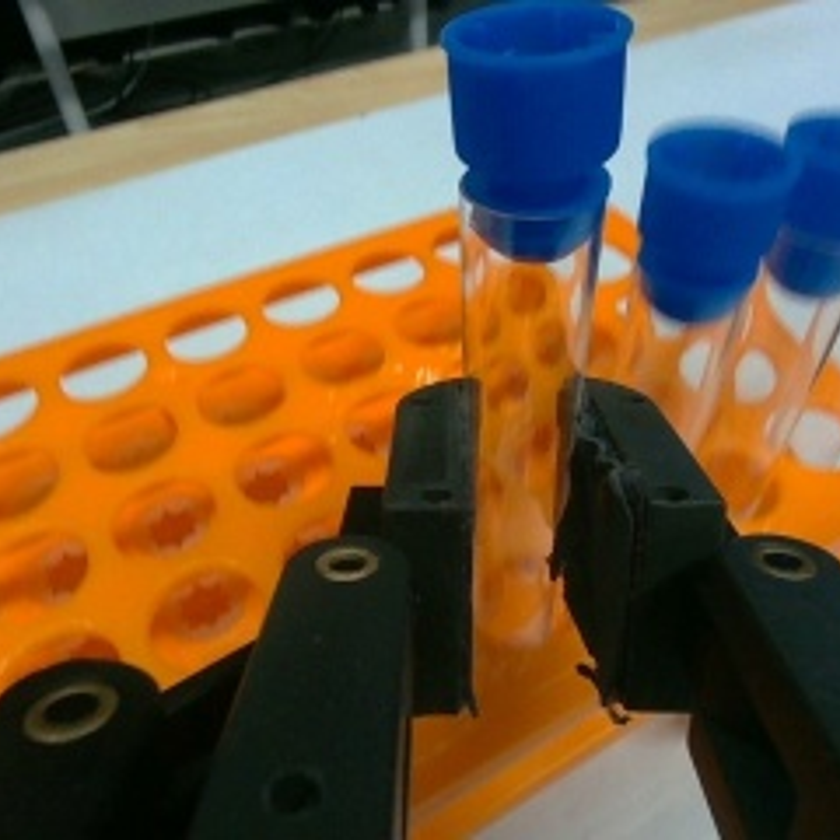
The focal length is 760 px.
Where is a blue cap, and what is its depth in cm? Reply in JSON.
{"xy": [719, 176], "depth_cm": 8.3}
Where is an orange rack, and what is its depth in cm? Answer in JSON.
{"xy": [54, 509], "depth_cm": 13.5}
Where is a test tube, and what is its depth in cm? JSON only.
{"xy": [537, 54], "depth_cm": 5.7}
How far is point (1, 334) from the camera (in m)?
0.24
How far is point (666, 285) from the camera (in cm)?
8.9
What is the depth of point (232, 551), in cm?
12.9
